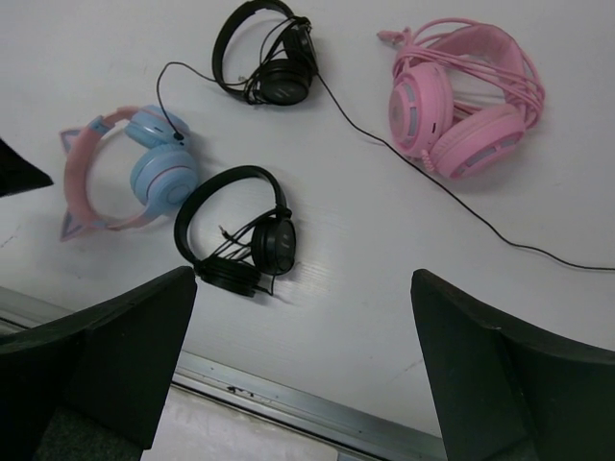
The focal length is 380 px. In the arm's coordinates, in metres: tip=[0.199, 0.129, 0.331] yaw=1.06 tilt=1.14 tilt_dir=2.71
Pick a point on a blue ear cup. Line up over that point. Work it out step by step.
Blue ear cup: at (148, 127)
Going straight down, the gripper lands at: (357, 312)
Offset right in the image ≈ -0.251 m
Offset up in the image ≈ 0.223 m
Image right, in the arm's axes = (cos(yaw), sin(yaw)) = (cos(1.06), sin(1.06)) = (0.489, 0.872)
Image up, in the arm's axes = (-sin(yaw), cos(yaw)) = (-0.872, 0.489)
Move = offset right * image right + offset up * image up = -0.251 * (0.489, 0.872) + 0.223 * (-0.872, 0.489) = (-0.317, -0.110) m
New position = tip + move = (0.199, 0.129) + (-0.317, -0.110) = (-0.118, 0.019) m
Length of the move = sqrt((-0.317)^2 + (-0.110)^2) = 0.336 m
Lined up before moving (within 0.02 m)? 0.336 >= 0.02, so no
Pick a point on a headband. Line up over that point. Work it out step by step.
Headband: at (237, 173)
Going straight down, the gripper lands at: (357, 312)
Offset right in the image ≈ -0.156 m
Offset up in the image ≈ 0.182 m
Image right, in the arm's axes = (cos(yaw), sin(yaw)) = (cos(1.06), sin(1.06)) = (0.489, 0.872)
Image up, in the arm's axes = (-sin(yaw), cos(yaw)) = (-0.872, 0.489)
Move = offset right * image right + offset up * image up = -0.156 * (0.489, 0.872) + 0.182 * (-0.872, 0.489) = (-0.235, -0.047) m
New position = tip + move = (0.199, 0.129) + (-0.235, -0.047) = (-0.036, 0.082) m
Length of the move = sqrt((-0.235)^2 + (-0.047)^2) = 0.240 m
Lined up before moving (within 0.02 m)? 0.240 >= 0.02, so no
